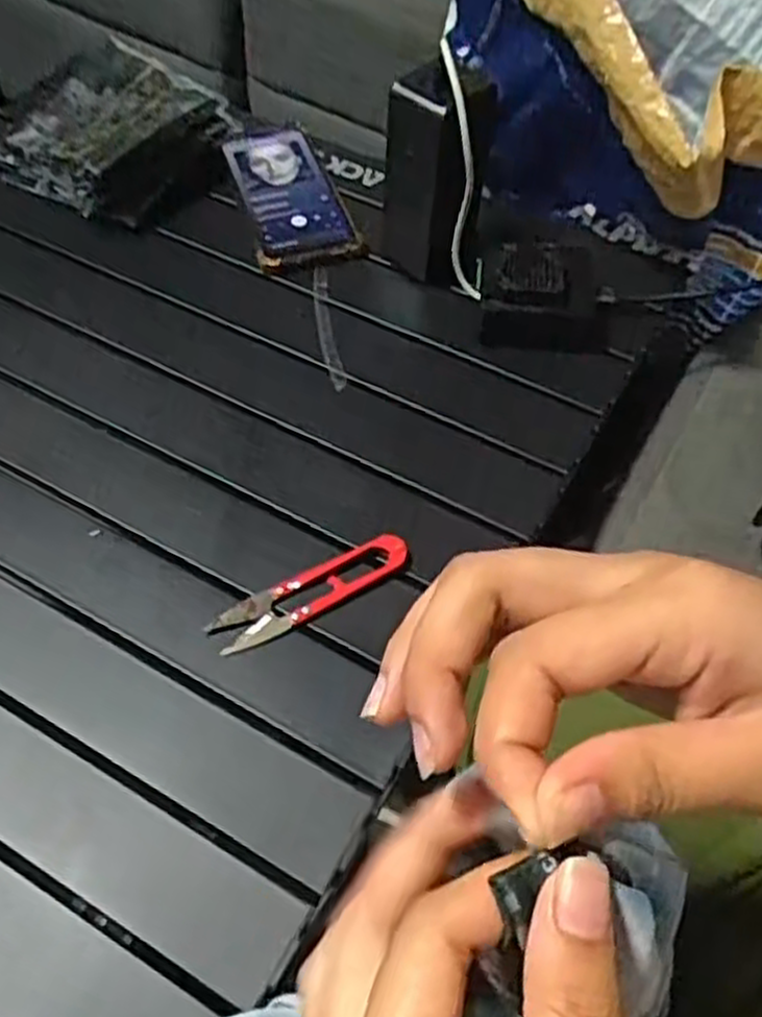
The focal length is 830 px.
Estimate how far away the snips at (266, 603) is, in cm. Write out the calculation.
Edge pixels: (209, 635), (401, 538)
Real size ≈ 12.2 cm
Size in pixels = √((401 − 209)² + (635 − 538)²) = 215 px
Distance = focal length × real size / size in pixels = 830 × 12.2 / 215 = 47.1 cm
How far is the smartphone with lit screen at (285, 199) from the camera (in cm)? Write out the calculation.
Edge pixels: (274, 130), (316, 264)
Real size ≈ 11.1 cm
Size in pixels = √((316 − 274)² + (264 − 130)²) = 140 px
Distance = focal length × real size / size in pixels = 830 × 11.1 / 140 = 65.8 cm
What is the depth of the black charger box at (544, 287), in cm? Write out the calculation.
Edge pixels: (481, 319), (608, 320)
Real size ≈ 8.8 cm
Size in pixels = √((608 − 481)² + (320 − 319)²) = 127 px
Distance = focal length × real size / size in pixels = 830 × 8.8 / 127 = 57.5 cm
